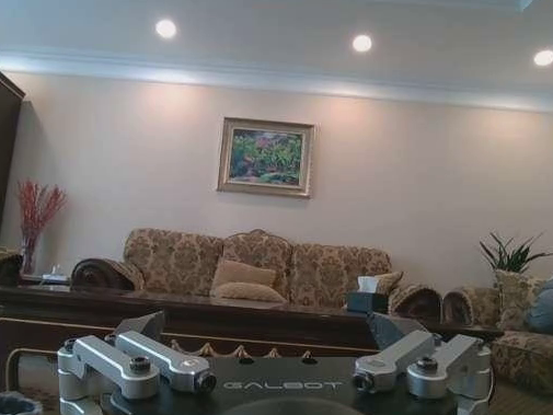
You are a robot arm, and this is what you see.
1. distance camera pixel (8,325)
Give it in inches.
approximately 52 inches
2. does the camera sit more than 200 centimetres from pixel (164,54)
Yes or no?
yes
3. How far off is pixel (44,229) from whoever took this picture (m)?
approximately 3.47 metres
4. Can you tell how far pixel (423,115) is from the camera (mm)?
approximately 3916 millimetres
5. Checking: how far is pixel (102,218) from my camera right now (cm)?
approximately 354 centimetres
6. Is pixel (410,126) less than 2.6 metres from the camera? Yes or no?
no
